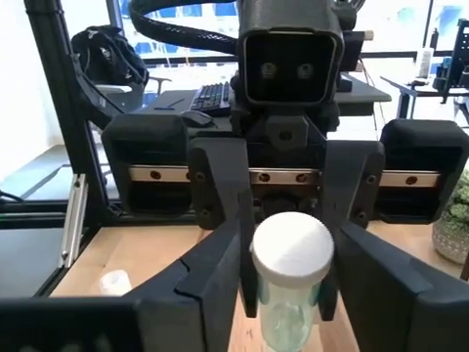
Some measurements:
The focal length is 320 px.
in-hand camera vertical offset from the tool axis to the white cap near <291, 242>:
Down: 2 mm.
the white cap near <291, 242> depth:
105 mm.
